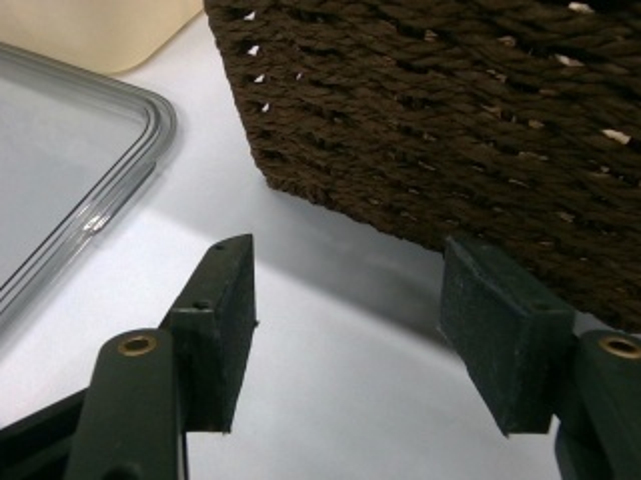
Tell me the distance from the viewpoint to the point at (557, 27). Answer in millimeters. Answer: It's about 78 mm away.
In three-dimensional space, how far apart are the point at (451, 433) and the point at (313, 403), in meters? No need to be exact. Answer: Roughly 0.04 m in a straight line.
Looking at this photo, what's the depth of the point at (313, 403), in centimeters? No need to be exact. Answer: That's 13 cm.
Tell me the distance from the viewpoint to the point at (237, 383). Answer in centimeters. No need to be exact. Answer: Close to 8 cm.
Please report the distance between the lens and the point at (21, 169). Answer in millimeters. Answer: I'd estimate 194 mm.
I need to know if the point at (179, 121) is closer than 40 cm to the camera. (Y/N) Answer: Y
